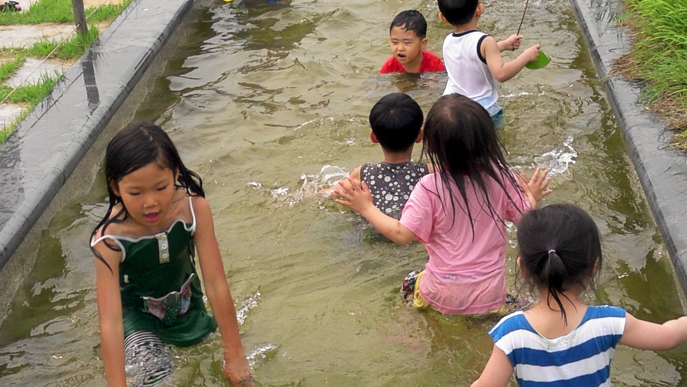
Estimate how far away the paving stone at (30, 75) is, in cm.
677.7
